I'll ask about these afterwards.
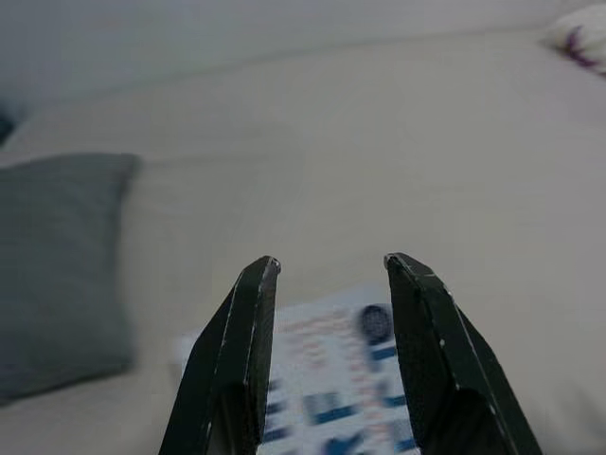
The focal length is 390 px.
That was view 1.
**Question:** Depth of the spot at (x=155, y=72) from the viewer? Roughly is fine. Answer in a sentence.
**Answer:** In camera coordinates, the spot at (x=155, y=72) has a depth of 87 cm.

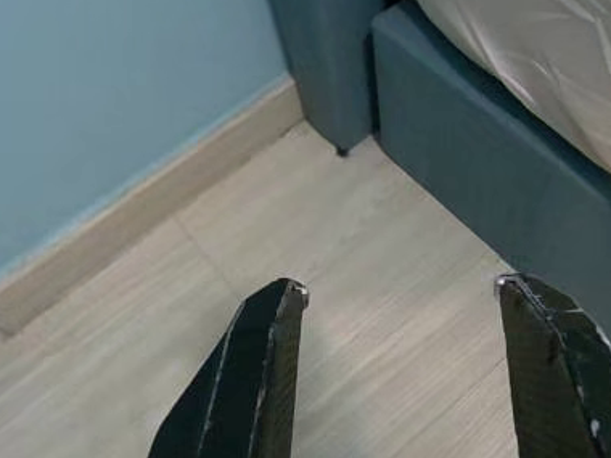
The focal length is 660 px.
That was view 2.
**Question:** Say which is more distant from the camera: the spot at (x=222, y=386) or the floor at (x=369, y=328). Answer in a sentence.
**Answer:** Between the spot at (x=222, y=386) and the floor at (x=369, y=328), the more distant from the lens is the floor at (x=369, y=328).

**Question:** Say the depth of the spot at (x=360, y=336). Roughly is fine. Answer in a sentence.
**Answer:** The camera is separated from the spot at (x=360, y=336) by 67 cm.

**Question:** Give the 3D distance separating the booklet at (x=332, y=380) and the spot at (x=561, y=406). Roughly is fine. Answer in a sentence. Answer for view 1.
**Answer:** The real-world distance between the booklet at (x=332, y=380) and the spot at (x=561, y=406) is approximately 21 cm.

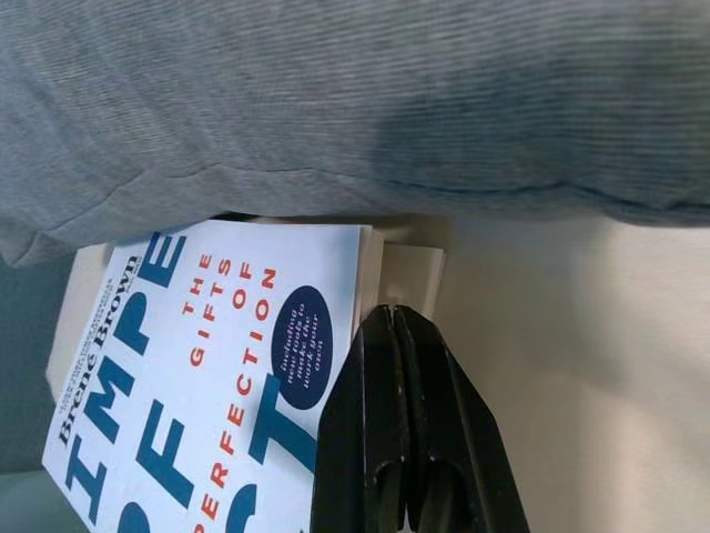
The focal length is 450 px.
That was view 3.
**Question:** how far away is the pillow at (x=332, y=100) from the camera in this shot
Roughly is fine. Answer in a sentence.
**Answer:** The pillow at (x=332, y=100) lies at roughly 7 cm from the camera.

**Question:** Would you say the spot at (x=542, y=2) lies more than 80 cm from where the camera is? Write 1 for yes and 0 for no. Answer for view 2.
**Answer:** 0

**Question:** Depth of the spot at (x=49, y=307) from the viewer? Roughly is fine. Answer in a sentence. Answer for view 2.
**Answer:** From the lens, the spot at (x=49, y=307) is about 76 cm away.

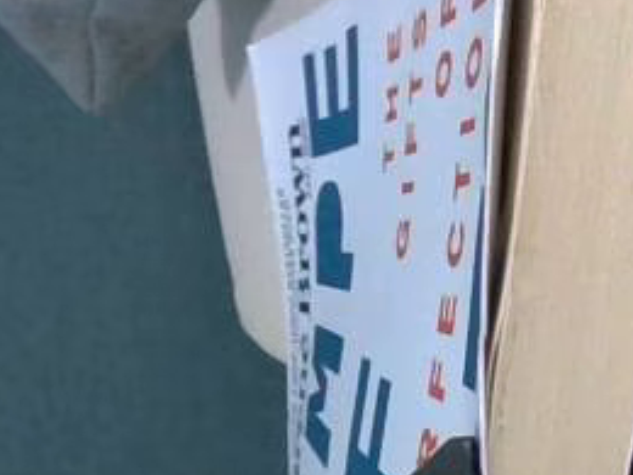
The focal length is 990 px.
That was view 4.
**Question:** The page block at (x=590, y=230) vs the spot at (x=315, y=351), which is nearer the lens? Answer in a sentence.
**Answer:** Between the page block at (x=590, y=230) and the spot at (x=315, y=351), the one that comes first in depth is the page block at (x=590, y=230).

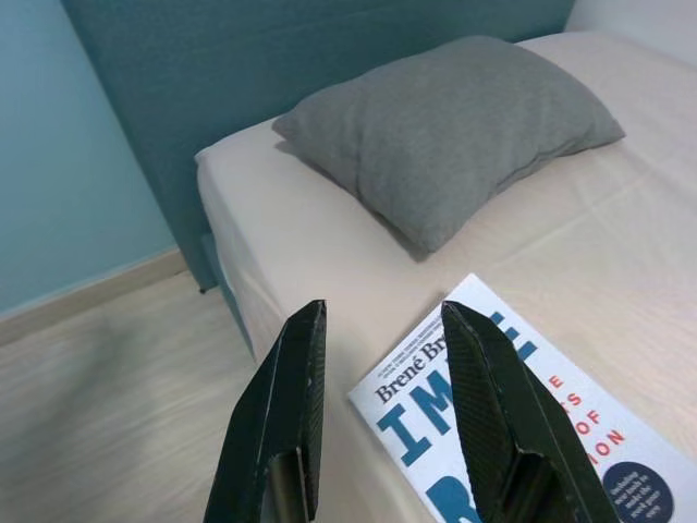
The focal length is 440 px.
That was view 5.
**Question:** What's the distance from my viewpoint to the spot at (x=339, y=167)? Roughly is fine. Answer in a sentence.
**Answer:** Judging by eye, the spot at (x=339, y=167) is 52 cm from the camera.

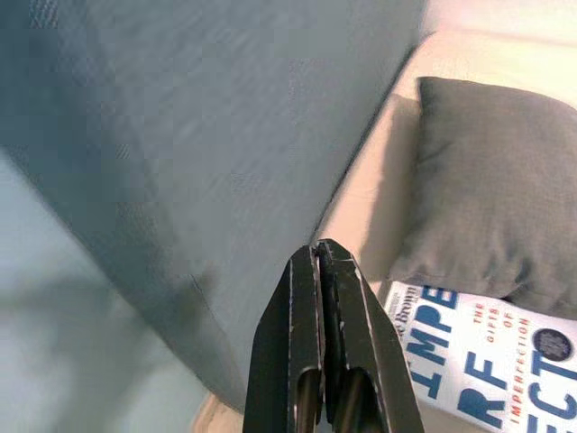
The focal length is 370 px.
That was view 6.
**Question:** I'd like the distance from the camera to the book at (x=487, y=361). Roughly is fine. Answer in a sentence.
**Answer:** From the viewpoint of this photo, the book at (x=487, y=361) is 39 cm away.

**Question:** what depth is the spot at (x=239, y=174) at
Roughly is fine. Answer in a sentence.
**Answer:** The spot at (x=239, y=174) sits 22 cm from the camera.

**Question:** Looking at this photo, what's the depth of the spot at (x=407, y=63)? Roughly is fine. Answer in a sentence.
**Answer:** The camera is separated from the spot at (x=407, y=63) by 78 cm.

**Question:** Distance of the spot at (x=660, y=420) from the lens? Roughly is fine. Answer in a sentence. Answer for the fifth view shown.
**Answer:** The distance between the lens and the spot at (x=660, y=420) is 36 cm.

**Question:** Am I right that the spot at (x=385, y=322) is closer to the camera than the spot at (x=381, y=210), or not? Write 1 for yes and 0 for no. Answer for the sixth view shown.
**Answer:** 1

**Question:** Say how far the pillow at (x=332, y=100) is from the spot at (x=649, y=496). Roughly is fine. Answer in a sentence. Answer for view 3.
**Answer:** Taking depth into account, the pillow at (x=332, y=100) and the spot at (x=649, y=496) are 11 cm apart.

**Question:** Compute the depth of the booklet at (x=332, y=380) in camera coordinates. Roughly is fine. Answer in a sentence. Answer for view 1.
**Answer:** The range from the camera to the booklet at (x=332, y=380) is 37 cm.

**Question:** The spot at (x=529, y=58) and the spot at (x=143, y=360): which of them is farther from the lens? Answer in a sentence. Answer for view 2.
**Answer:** Out of the spot at (x=529, y=58) and the spot at (x=143, y=360), the one further from the camera is the spot at (x=143, y=360).

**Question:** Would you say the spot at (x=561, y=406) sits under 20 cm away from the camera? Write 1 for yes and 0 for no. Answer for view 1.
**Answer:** 0

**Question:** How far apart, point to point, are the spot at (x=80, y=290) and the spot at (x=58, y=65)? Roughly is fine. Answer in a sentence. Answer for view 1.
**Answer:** Between the spot at (x=80, y=290) and the spot at (x=58, y=65), the distance is 67 cm.

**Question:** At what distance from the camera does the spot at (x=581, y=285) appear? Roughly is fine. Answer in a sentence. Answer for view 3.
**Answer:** The scene depth at the spot at (x=581, y=285) is 11 cm.

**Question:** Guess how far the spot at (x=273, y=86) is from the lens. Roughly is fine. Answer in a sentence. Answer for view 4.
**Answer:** The scene depth at the spot at (x=273, y=86) is 26 cm.

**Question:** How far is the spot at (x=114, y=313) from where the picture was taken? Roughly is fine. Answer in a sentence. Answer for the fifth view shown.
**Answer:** The estimated depth of the spot at (x=114, y=313) from the camera is 93 cm.

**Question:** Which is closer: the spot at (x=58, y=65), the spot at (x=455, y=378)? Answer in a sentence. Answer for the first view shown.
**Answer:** Checking the spot at (x=58, y=65) against the spot at (x=455, y=378), the one with less depth is the spot at (x=455, y=378).

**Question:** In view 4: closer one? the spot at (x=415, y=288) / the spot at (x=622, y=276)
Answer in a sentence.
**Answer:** From the camera's viewpoint, the closer of the spot at (x=415, y=288) and the spot at (x=622, y=276) is the spot at (x=622, y=276).

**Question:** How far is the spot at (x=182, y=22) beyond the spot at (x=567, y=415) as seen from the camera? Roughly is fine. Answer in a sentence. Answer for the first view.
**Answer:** Depth-wise, the spot at (x=182, y=22) exceeds the spot at (x=567, y=415) by 47 cm.

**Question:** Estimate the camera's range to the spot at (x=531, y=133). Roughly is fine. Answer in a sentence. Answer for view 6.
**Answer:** Looking through the camera, the spot at (x=531, y=133) is about 45 cm away.

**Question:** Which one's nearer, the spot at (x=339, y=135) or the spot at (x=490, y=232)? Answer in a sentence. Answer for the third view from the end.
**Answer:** In the depth comparison of the spot at (x=339, y=135) and the spot at (x=490, y=232), the closer one is the spot at (x=490, y=232).

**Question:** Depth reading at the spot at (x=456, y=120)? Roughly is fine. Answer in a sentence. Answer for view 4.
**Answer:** The range from the camera to the spot at (x=456, y=120) is 13 cm.

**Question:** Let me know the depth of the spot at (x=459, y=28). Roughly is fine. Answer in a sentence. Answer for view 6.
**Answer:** The picture puts the spot at (x=459, y=28) at a depth of 86 cm.

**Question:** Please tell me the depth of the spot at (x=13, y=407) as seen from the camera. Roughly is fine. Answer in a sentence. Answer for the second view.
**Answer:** The distance between the lens and the spot at (x=13, y=407) is 71 cm.

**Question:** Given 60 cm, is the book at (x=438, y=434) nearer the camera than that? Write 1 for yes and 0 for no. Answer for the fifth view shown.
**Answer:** 1

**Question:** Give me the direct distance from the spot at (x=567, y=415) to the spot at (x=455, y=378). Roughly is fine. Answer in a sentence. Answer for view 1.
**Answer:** In the real scene, the spot at (x=567, y=415) and the spot at (x=455, y=378) are separated by 37 cm, point to point.

